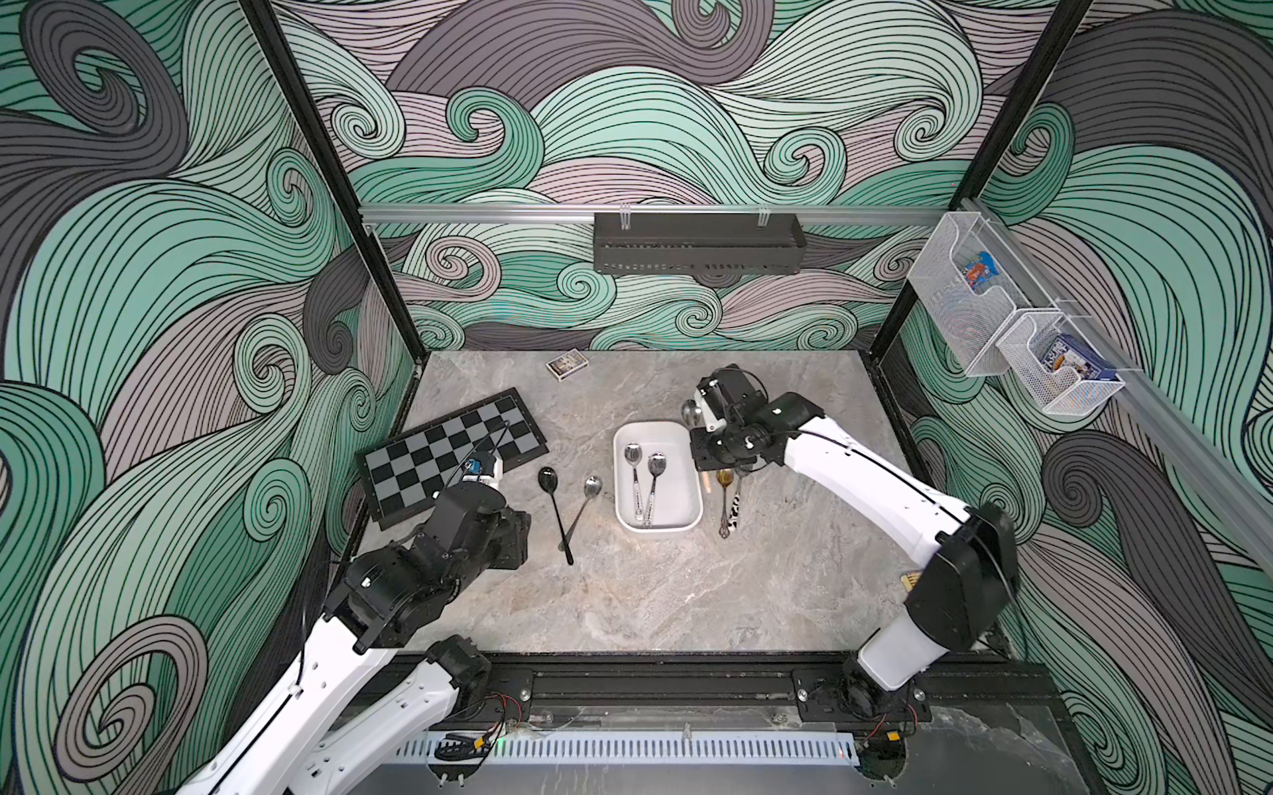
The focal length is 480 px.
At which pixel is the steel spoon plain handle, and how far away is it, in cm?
(593, 485), 97.3 cm
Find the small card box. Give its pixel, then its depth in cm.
(565, 365), 119.1 cm
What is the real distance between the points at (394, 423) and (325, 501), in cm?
28.7
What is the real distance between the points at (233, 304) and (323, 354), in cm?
21.2
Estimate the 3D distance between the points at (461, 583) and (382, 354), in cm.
77.6
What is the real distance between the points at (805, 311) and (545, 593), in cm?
87.2
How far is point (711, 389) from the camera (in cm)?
66.3
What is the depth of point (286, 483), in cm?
79.5
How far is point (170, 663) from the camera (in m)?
0.59
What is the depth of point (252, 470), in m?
0.73
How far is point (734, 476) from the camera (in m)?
1.01
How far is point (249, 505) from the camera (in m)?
0.72
